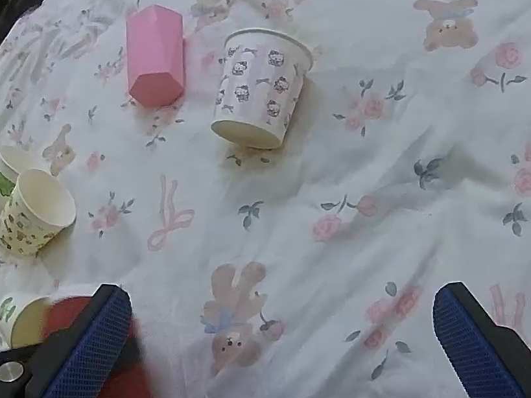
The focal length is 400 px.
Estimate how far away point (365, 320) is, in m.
0.215
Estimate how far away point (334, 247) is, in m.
0.245
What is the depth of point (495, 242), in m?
0.200
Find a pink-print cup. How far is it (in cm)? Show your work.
Location: (266, 63)
Edge pixels: (220, 81), (299, 94)
Span in the image = √((299 − 220)² + (94 − 81)²) = 80 px
Real span ≈ 5.7 cm
Distance = focal length × real span / span in the image = 400 × 5.7 / 80 = 28.5 cm
